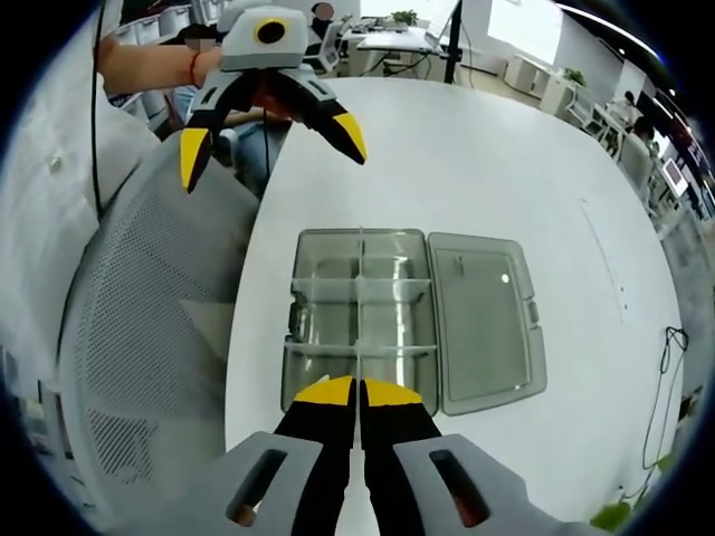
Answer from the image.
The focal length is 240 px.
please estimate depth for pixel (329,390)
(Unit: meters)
0.091m or so.
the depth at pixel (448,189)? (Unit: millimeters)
The depth is 293mm.
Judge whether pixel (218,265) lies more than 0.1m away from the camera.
Yes.
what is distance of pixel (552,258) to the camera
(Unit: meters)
It's 0.242m away.
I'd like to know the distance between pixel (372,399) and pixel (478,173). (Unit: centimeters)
Straight line: 35.4cm.
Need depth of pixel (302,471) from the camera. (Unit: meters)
Approximately 0.043m.
